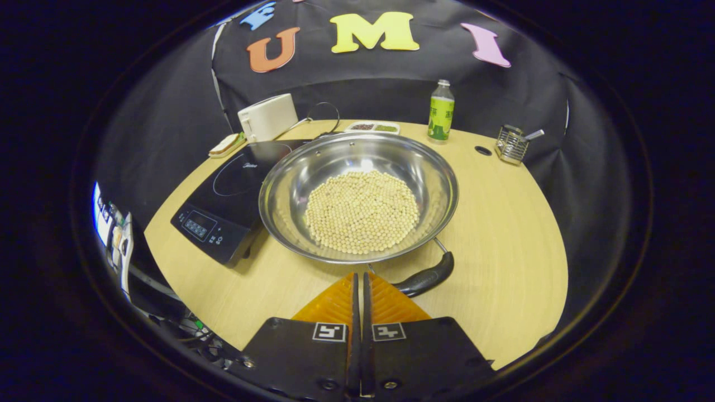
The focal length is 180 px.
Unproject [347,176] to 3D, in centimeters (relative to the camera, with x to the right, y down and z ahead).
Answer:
(-2.1, -5.9, 31.8)

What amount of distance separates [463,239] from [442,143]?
0.336 metres

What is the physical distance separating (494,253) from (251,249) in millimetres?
370

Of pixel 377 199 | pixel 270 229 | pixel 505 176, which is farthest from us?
pixel 505 176

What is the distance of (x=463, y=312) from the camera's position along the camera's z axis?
0.152 metres

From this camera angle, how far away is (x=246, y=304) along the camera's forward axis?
0.173m

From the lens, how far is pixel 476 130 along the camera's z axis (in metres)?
0.583

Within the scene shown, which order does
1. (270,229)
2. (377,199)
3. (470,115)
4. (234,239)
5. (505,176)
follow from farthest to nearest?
(470,115)
(505,176)
(377,199)
(234,239)
(270,229)

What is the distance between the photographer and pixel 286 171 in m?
0.274

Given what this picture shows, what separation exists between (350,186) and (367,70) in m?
0.623

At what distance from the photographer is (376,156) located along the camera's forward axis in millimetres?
319

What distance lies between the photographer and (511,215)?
245 millimetres

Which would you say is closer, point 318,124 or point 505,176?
point 505,176

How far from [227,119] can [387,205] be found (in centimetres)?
102.5

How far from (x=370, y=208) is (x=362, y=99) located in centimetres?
62.4

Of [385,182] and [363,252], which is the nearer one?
[363,252]

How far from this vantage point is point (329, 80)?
1.901 feet

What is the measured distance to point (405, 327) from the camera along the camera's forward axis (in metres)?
0.064

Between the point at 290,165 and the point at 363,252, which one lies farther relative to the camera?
the point at 290,165

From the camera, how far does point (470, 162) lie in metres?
0.374

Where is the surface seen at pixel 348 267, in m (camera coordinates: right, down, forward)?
(-0.013, 0.090, 0.216)

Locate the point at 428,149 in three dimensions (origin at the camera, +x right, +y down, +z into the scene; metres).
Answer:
(0.112, -0.101, 0.261)

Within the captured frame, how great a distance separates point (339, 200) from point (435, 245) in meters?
0.163
